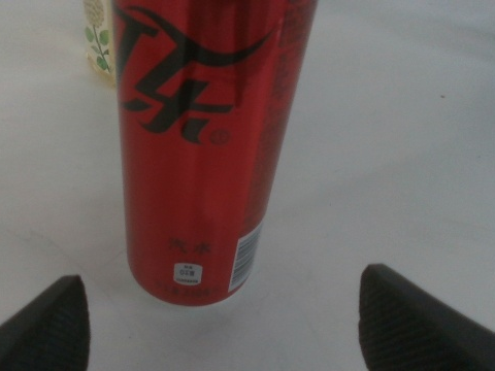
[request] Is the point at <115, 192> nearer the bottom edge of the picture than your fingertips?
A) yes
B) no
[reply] B
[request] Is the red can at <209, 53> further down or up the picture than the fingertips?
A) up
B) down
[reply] A
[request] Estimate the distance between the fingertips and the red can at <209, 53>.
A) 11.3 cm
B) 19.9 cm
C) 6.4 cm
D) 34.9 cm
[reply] C
